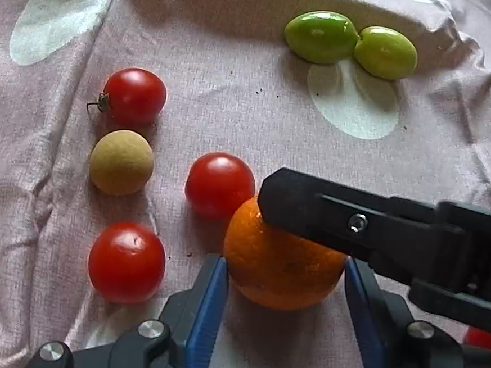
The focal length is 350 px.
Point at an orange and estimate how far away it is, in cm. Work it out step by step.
Pixel: (281, 271)
Endpoints: (227, 232), (326, 296)
Size in pixels = sqrt((326 - 227)^2 + (296 - 232)^2) = 118 px
True size: about 4.0 cm
Distance from the camera = focal length * true size / size in pixels = 350 * 4.0 / 118 = 11.9 cm
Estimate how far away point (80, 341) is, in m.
0.099
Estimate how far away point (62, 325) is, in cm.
9.4
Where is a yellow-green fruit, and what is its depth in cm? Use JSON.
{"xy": [121, 162], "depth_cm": 12.3}
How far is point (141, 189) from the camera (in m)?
0.140
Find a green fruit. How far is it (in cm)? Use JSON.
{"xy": [321, 37], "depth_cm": 19.4}
